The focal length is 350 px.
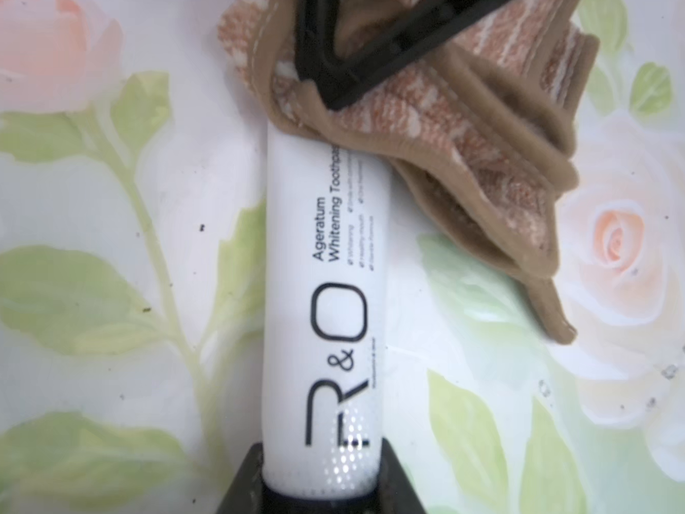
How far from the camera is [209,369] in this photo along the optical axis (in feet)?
0.31

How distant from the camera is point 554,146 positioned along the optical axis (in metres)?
0.11

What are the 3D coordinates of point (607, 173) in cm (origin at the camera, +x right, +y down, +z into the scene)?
(11.1, -3.3, 15.3)

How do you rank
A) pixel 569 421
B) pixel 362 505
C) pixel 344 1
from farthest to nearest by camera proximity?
pixel 569 421
pixel 344 1
pixel 362 505

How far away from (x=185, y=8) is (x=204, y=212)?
66mm

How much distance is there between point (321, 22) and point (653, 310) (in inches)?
6.30

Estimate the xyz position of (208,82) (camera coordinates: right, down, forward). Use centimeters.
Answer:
(-4.4, -5.3, 11.1)

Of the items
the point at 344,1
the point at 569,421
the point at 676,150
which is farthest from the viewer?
the point at 676,150

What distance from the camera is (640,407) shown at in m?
0.13

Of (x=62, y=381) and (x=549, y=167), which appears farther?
(x=549, y=167)

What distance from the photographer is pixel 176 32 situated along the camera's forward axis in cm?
11.2

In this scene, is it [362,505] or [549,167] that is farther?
[549,167]

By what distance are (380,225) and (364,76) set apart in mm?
36

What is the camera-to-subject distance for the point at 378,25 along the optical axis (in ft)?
0.30

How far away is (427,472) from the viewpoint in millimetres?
105

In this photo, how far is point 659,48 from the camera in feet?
0.59

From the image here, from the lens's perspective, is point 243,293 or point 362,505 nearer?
point 362,505

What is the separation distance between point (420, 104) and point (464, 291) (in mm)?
60

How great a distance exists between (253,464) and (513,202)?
10.2 cm

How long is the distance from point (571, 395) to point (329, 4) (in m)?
0.14

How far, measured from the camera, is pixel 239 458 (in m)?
0.09

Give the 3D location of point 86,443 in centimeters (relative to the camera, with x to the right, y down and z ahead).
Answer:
(-6.5, 4.4, 8.3)

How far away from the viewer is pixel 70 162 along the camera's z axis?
0.10 metres
